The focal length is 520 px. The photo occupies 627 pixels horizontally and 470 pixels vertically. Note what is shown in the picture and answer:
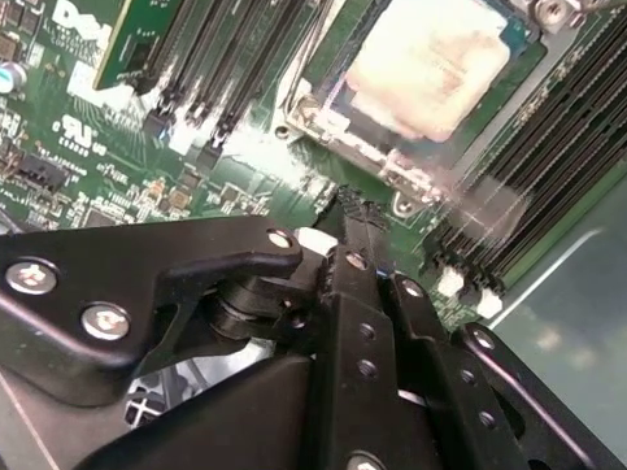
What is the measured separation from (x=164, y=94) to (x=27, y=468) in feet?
0.450

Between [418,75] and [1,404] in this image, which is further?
[418,75]

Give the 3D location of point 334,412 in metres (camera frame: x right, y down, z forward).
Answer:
(0.003, 0.024, 0.069)

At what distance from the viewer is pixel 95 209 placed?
0.683ft

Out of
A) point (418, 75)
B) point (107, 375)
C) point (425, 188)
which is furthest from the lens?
point (425, 188)

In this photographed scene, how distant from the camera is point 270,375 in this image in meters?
0.080

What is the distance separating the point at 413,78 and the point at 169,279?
119 mm

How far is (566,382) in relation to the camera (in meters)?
0.175

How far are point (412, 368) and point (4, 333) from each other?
0.070m

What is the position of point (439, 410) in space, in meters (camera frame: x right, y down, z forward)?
(0.021, 0.030, 0.086)

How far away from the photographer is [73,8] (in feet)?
0.561

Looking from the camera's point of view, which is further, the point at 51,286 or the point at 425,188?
the point at 425,188

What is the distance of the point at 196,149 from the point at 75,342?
12.2cm

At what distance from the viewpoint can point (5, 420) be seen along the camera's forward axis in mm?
65

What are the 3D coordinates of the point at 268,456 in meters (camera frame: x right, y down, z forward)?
(-0.006, 0.029, 0.065)

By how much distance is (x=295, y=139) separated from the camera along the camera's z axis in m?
0.190

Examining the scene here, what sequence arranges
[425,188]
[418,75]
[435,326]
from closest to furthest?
[435,326], [418,75], [425,188]

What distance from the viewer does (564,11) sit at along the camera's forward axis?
0.164m

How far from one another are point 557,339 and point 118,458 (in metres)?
0.174

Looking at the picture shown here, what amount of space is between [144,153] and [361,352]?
5.54 inches

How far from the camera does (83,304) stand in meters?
0.069

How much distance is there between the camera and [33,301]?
2.57 inches

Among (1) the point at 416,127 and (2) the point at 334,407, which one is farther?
(1) the point at 416,127
